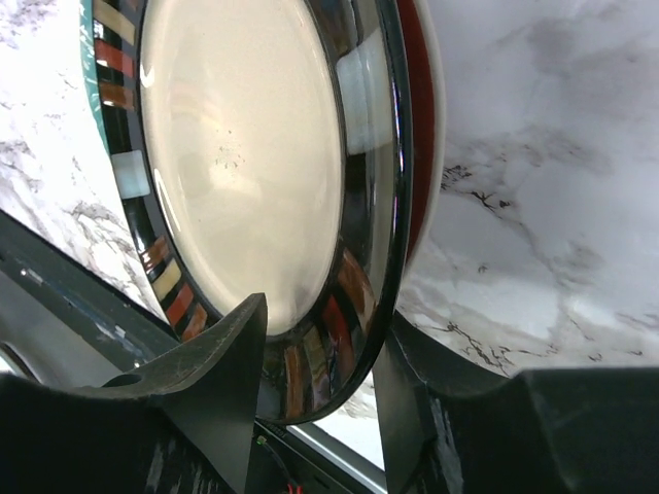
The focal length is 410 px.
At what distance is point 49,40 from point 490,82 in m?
0.305

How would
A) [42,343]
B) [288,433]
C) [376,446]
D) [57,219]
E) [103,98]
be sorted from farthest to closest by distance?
[42,343] → [57,219] → [288,433] → [376,446] → [103,98]

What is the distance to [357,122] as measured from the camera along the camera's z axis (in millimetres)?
106

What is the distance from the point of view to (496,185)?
0.154 m

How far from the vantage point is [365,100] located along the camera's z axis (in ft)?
0.334

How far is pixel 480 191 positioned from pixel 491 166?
0.037 feet

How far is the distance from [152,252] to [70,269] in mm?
289

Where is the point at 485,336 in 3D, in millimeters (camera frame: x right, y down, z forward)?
(70, 40, 184)

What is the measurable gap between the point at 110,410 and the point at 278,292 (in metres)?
0.127

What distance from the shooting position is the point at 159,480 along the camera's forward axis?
65mm

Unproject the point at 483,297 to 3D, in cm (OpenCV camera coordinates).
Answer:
(6.6, 2.1, 17.7)

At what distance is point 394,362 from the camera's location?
8.7 centimetres

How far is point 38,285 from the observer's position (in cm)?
52.1

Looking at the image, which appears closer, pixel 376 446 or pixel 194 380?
pixel 194 380

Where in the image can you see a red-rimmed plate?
(419,153)

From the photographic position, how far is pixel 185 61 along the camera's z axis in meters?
0.180

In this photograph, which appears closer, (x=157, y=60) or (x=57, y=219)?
(x=157, y=60)

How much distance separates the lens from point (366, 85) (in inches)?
3.94
